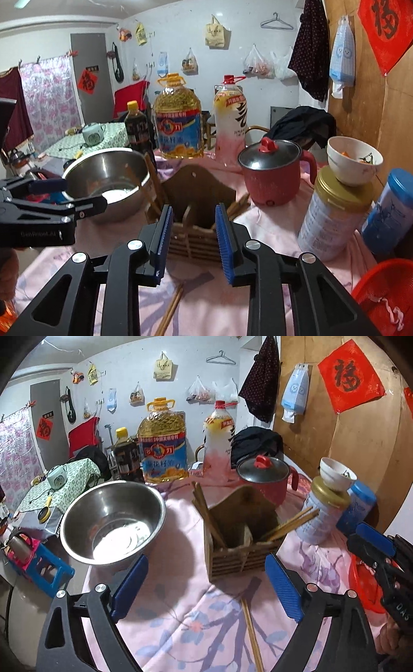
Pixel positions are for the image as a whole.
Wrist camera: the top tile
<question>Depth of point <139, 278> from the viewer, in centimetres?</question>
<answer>Roughly 6.3 cm.</answer>
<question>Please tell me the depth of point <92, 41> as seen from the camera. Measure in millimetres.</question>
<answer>Somewhere near 2062 mm.</answer>
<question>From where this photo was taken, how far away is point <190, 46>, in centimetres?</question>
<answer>220.2 cm, roughly.</answer>
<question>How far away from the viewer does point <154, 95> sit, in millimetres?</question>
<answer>Maybe 2758 mm.</answer>
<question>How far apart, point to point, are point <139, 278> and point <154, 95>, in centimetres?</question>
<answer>Somewhere around 306.3 cm.</answer>
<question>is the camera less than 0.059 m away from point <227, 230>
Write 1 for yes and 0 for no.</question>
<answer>0</answer>
